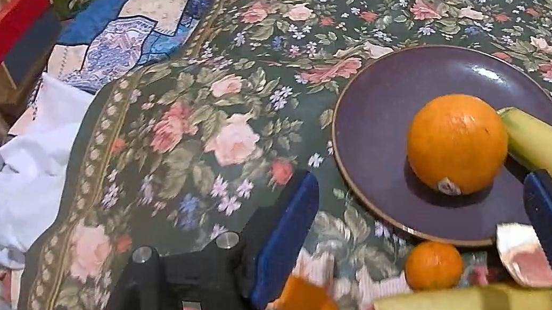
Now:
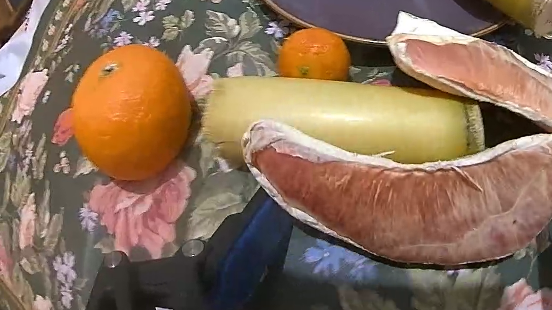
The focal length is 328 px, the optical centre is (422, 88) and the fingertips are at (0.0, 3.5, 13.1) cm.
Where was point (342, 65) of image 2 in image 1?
[459, 270]
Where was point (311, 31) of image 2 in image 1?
[432, 245]
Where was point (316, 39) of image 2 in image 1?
[439, 256]
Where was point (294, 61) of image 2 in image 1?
[426, 275]
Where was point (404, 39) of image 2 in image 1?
[512, 257]
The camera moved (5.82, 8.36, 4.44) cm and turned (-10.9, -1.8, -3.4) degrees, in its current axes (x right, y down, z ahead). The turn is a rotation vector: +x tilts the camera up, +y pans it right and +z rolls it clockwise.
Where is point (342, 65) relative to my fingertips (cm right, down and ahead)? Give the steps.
Match in image 1: (459, 270)
Lens distortion: too large to triangulate
Estimated depth ≈ 14.1 cm
Right of the camera = (x - centre x) × depth / focal length = (342 - 422) × 14.1 / 328 = -3.4 cm
Down from the camera = (y - centre y) × depth / focal length = (65 - 88) × 14.1 / 328 = -1.0 cm
From the fingertips = (right, down, depth) - fingertips = (-3.4, -1.0, 14.1) - (0.0, 3.5, 13.1) = (-3.4, -4.5, 1.0) cm
Would closing now pinch that exact spot? no
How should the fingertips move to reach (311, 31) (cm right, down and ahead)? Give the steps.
Match in image 1: (432, 245)
Lens distortion: too large to triangulate
Estimated depth ≈ 14.0 cm
Right of the camera ≈ -5.0 cm
Down from the camera ≈ -2.6 cm
From the fingertips = (right, down, depth) - fingertips = (-5.0, -2.6, 14.0) - (0.0, 3.5, 13.1) = (-5.0, -6.1, 0.9) cm
Would closing now pinch that exact spot? no
